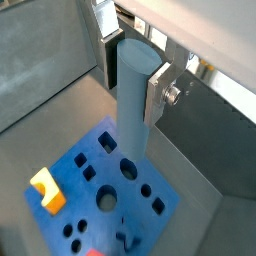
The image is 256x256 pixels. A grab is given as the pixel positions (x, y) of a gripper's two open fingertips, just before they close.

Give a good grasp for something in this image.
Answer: [[35, 206], [67, 176]]

